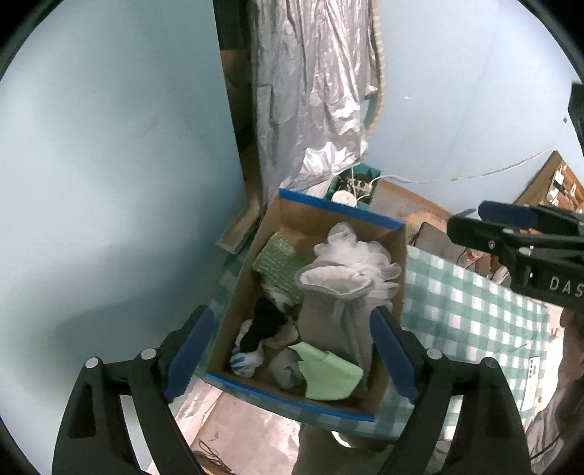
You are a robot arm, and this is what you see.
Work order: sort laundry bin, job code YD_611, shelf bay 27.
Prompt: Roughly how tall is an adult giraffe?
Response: About 5 metres

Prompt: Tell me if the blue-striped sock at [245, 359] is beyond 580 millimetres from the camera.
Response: no

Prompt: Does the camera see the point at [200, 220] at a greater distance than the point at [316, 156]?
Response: no

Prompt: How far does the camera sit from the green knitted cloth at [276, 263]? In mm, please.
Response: about 352 millimetres

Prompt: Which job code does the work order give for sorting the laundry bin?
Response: The job code is YD_611.

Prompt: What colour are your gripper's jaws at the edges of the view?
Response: Black

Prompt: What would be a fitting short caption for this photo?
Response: Box of socks and cloths

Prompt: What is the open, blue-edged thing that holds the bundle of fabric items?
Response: A cardboard box

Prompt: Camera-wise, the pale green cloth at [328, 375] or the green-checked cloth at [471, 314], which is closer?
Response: the pale green cloth

